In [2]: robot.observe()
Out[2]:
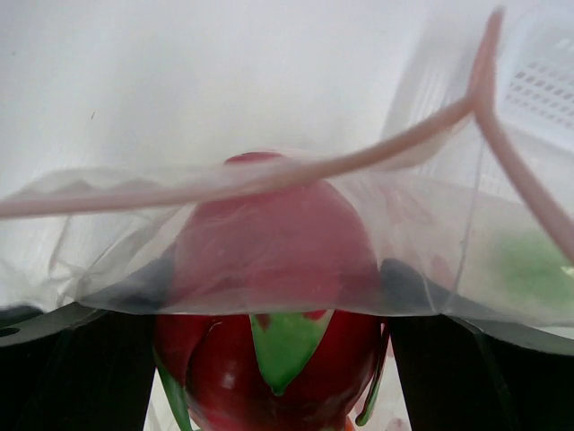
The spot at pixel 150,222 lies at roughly 30.7cm from the camera.
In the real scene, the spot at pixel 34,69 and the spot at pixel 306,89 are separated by 24.9cm, point to point.
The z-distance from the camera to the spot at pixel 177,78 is 32.8cm.
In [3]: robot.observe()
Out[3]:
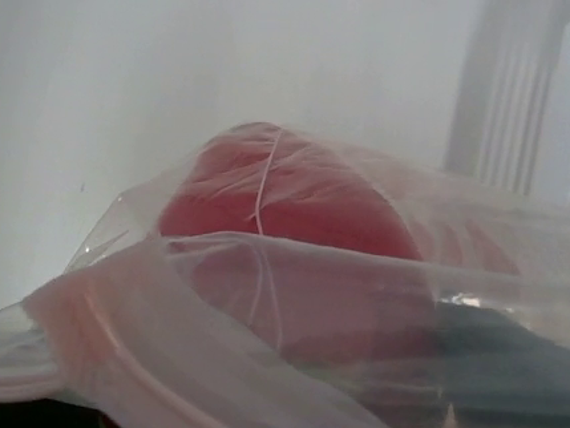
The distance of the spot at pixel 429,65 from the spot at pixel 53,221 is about 30.4cm.
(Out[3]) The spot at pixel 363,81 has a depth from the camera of 38.1cm.
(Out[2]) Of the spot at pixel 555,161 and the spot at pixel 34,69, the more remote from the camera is the spot at pixel 555,161.
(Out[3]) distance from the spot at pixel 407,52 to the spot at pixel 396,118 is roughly 5.0cm
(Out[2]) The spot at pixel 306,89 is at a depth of 34.4cm.
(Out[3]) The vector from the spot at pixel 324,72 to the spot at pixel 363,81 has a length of 2.9cm.
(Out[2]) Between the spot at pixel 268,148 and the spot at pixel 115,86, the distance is 15.1cm.
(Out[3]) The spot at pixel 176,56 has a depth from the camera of 40.3cm.
